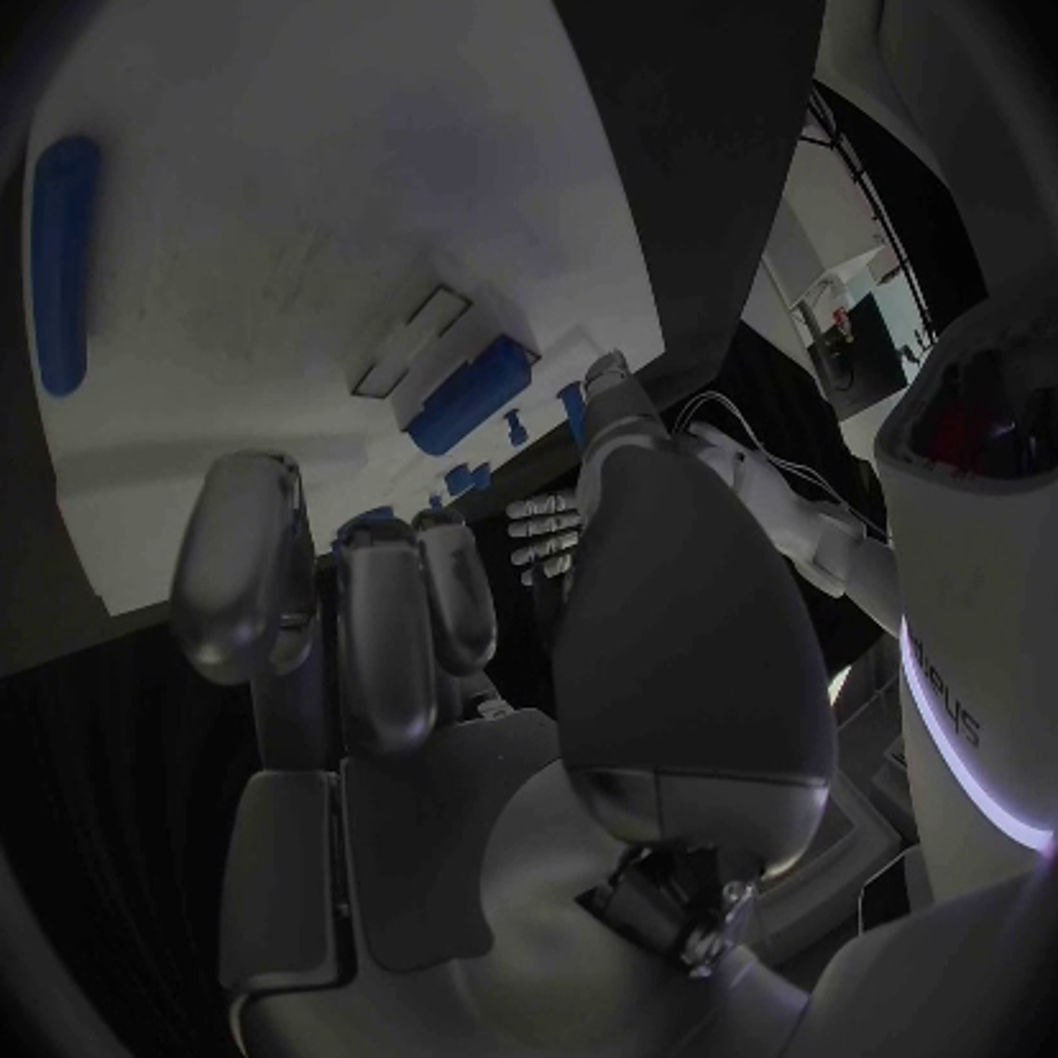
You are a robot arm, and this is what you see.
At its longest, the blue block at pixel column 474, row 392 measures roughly 64mm.
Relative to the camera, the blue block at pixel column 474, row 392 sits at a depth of 148mm.
